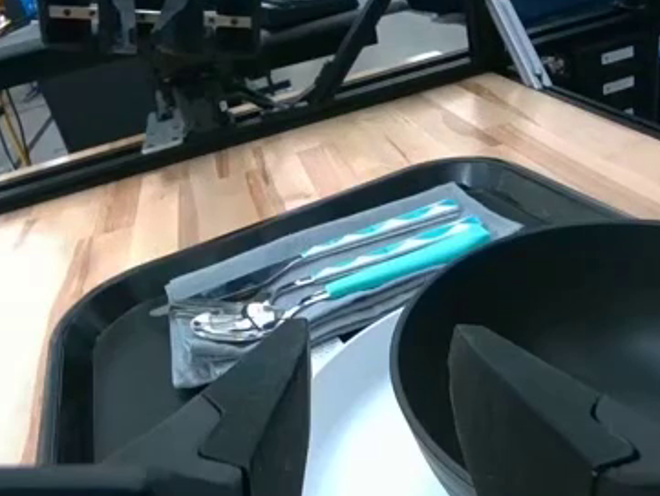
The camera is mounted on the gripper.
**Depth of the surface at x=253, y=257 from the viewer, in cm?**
about 42.8 cm

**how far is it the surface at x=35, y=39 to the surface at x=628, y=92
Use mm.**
about 928 mm

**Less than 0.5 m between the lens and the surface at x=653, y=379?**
yes

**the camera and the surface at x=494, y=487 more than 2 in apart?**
yes

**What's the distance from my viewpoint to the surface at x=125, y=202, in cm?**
about 63.1 cm

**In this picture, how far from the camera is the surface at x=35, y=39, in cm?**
about 98.6 cm

